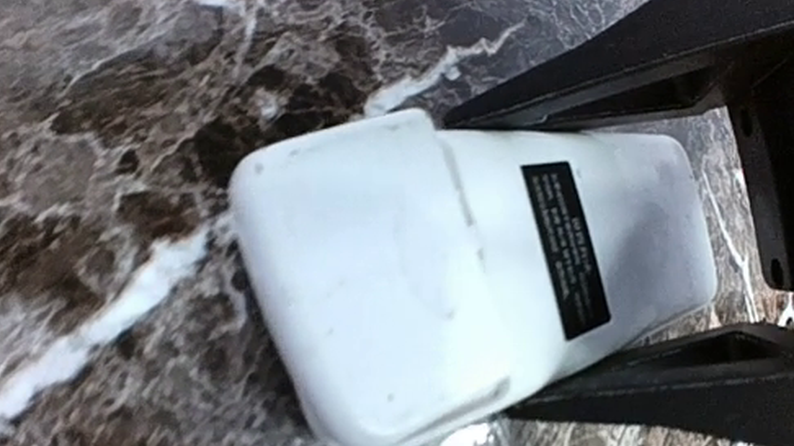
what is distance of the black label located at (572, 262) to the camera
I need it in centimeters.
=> 11.6 centimeters
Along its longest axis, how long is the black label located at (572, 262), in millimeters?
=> 37 millimeters
